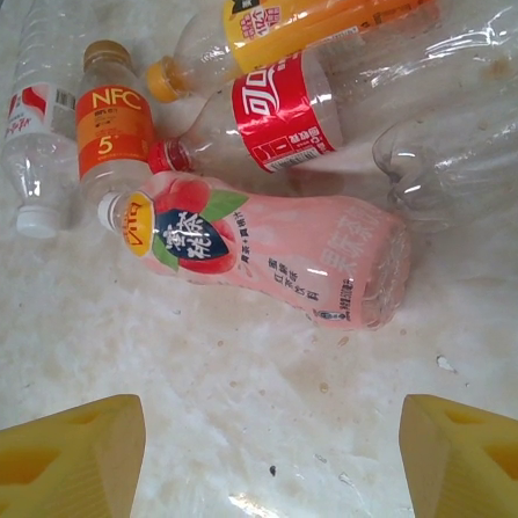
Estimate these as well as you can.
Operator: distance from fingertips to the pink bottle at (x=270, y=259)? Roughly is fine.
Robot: 13cm from the fingertips.
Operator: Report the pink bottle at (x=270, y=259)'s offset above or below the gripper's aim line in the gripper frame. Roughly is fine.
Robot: Move the gripper 3cm down.
